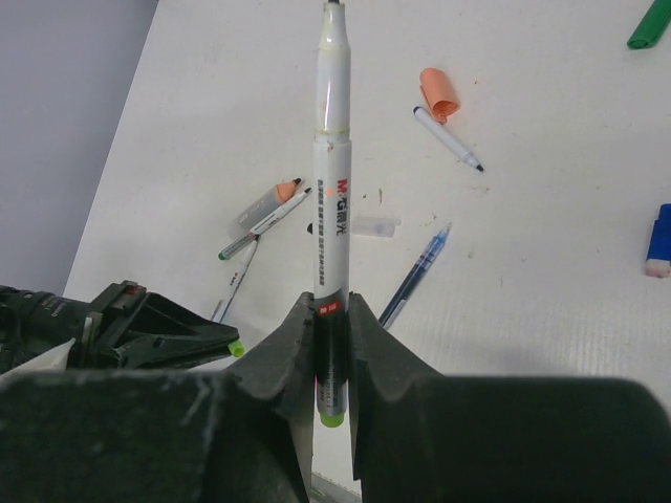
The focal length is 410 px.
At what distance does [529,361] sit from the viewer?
9.90 inches

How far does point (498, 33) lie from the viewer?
324 mm

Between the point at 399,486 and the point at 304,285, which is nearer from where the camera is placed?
the point at 399,486

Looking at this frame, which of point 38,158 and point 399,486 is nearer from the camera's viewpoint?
point 399,486

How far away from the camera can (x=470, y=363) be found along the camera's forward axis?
27.2 centimetres

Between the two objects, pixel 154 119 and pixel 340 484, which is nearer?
pixel 340 484

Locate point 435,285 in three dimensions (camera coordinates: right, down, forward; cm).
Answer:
(7.3, 2.3, 30.1)

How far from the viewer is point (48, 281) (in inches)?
29.42

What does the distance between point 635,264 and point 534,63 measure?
0.539 ft

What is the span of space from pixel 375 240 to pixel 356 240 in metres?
0.02

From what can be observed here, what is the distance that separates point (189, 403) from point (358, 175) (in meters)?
0.35

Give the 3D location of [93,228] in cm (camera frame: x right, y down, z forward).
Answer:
(-41.5, -4.3, 69.0)

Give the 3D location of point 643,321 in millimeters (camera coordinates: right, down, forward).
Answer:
(169, 37, 223)

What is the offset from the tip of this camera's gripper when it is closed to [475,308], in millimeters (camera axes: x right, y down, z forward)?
(96, 20, 130)

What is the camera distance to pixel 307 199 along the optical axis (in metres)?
0.40

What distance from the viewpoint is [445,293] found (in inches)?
11.62

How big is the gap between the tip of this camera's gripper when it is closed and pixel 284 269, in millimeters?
253

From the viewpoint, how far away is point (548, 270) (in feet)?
0.85

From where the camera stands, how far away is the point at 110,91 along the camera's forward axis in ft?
2.63

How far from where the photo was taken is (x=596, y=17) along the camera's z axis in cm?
28.1

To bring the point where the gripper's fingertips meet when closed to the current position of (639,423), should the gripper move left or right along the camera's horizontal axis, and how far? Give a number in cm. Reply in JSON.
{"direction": "right", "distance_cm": 2.5}

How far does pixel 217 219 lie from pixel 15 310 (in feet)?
0.81

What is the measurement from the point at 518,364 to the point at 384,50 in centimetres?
30.8

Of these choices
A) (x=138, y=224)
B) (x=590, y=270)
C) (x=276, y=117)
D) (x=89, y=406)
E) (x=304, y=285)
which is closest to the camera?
(x=89, y=406)

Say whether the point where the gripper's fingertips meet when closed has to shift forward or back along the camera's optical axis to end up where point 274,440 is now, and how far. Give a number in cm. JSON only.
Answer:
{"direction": "back", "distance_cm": 9.6}

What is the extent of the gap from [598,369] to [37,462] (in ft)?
0.88

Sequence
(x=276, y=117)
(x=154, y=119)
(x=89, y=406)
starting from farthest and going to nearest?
(x=154, y=119) → (x=276, y=117) → (x=89, y=406)
